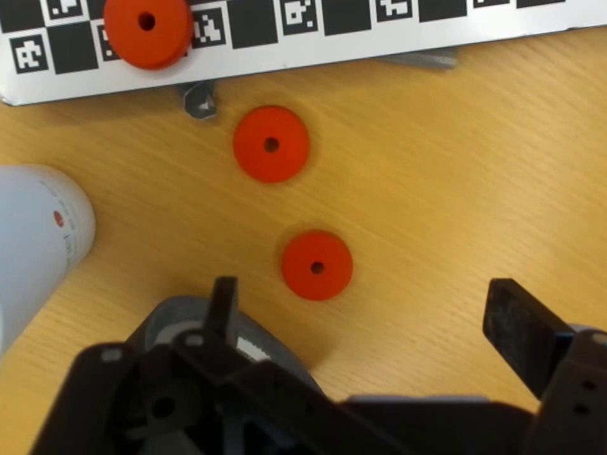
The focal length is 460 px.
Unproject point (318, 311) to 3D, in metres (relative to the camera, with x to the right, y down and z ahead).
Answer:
(0.008, 0.047, 0.257)

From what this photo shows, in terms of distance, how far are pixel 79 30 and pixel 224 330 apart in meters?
0.155

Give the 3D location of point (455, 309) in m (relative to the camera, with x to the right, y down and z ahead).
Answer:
(0.083, 0.045, 0.259)

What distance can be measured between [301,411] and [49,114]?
0.683 ft

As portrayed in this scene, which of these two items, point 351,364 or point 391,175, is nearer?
point 391,175

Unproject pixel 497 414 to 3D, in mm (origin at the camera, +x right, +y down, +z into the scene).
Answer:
(38, 37, 94)

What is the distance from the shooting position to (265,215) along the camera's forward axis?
241mm

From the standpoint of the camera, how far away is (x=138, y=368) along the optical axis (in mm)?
105

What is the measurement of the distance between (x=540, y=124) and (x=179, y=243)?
7.50 inches

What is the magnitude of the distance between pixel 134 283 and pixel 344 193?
124mm

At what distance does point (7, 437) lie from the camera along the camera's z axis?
0.899 feet

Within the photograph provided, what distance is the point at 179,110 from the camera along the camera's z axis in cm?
22.5

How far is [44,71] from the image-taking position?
7.85 inches

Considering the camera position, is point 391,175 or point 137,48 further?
point 391,175

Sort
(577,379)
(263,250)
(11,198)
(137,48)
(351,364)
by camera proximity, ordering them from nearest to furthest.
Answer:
(577,379)
(11,198)
(137,48)
(263,250)
(351,364)

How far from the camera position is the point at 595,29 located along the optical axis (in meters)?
0.222

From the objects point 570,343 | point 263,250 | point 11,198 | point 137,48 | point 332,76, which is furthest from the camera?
point 263,250

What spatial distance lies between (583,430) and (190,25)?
0.187 meters

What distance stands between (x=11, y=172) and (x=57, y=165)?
0.039m

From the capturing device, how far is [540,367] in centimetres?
13.2

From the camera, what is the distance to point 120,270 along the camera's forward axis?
0.247m

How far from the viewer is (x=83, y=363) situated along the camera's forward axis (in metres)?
0.101

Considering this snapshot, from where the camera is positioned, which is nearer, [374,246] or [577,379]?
[577,379]
